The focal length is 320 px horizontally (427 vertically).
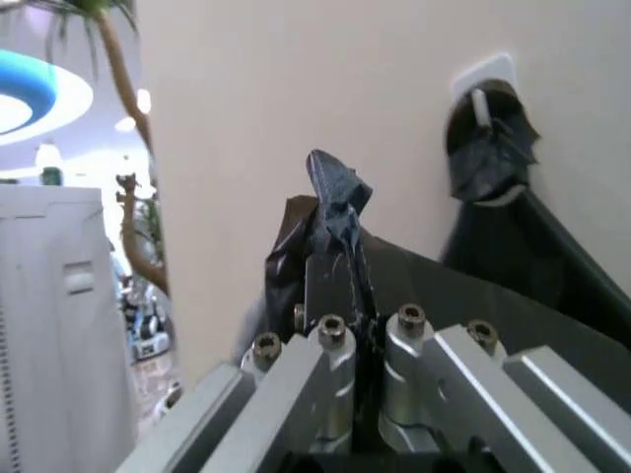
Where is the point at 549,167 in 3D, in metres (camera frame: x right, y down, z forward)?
(0.180, -0.041, 0.243)

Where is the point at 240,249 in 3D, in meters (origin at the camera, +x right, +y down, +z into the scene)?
(-0.105, 0.012, 0.462)

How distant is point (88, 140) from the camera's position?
4340mm

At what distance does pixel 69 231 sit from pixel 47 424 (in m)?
0.41

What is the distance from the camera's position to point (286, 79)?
0.39 meters

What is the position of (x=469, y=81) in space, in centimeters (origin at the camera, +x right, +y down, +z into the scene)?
(13.4, -10.1, 27.3)

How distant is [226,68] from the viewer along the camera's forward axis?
0.45 meters

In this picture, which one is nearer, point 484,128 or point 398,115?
point 484,128

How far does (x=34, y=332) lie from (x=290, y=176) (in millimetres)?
932

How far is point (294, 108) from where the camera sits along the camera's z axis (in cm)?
38.7

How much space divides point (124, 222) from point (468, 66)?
1.04 metres

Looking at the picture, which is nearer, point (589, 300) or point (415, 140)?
point (589, 300)

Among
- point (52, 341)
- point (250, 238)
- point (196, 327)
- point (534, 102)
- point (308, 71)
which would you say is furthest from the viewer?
point (52, 341)

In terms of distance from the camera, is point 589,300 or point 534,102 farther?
point 534,102

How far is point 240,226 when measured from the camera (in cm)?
45.9

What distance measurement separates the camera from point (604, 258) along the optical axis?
22.8cm

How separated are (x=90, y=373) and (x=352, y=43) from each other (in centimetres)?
106.7

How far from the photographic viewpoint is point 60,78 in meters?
3.53

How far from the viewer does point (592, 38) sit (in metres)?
0.23

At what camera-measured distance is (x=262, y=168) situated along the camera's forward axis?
42.4cm

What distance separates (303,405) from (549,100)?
0.27 metres

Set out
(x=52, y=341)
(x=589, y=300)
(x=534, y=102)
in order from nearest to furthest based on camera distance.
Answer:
(x=589, y=300), (x=534, y=102), (x=52, y=341)

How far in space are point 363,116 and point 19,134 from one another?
5.27 metres
